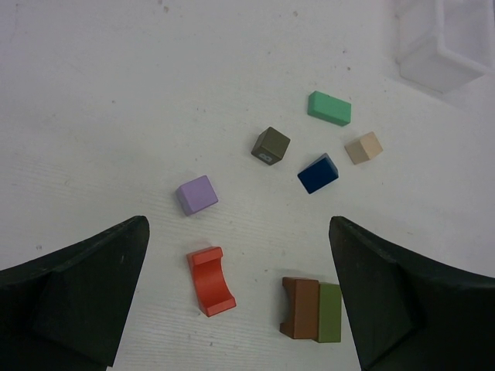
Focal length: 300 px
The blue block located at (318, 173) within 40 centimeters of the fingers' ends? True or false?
True.

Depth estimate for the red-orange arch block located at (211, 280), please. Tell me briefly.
Approximately 30.0 centimeters.

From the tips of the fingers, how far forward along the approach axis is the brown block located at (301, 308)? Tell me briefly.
That'd be 3.2 centimeters.

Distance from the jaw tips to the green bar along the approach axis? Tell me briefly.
25.7 centimeters ahead.

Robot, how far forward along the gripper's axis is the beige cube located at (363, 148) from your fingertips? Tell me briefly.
About 21.2 centimeters, forward only.

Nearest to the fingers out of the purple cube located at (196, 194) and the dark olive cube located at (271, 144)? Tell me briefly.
Looks like the purple cube.

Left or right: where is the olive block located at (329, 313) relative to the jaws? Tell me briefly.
My answer: right.

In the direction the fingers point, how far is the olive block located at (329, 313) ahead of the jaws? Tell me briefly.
I'd say 3.2 centimeters.

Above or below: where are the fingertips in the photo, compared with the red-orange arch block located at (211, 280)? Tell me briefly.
The fingertips appear above the red-orange arch block located at (211, 280) in the photo.

